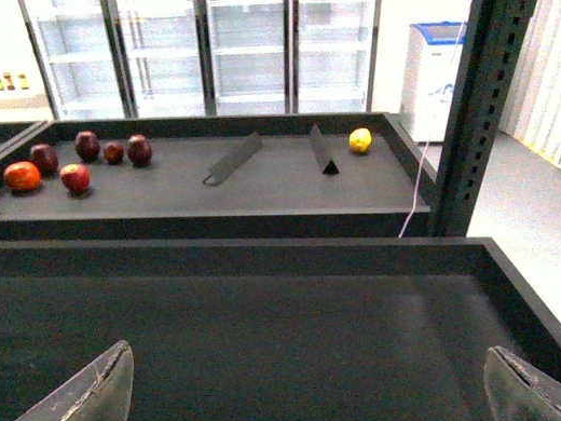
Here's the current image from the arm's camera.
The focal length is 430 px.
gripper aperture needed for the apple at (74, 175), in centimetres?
7.2 centimetres
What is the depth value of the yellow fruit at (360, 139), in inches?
51.6 inches
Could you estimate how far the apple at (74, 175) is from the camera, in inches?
44.9 inches
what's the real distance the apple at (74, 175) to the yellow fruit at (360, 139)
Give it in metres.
0.827 metres
